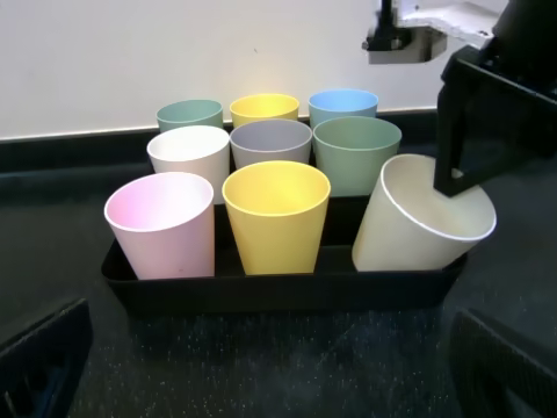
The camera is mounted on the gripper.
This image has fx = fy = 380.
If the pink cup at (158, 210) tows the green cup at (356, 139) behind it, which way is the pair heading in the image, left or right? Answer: left
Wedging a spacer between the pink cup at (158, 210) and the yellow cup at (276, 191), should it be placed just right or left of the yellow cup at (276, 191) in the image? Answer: left
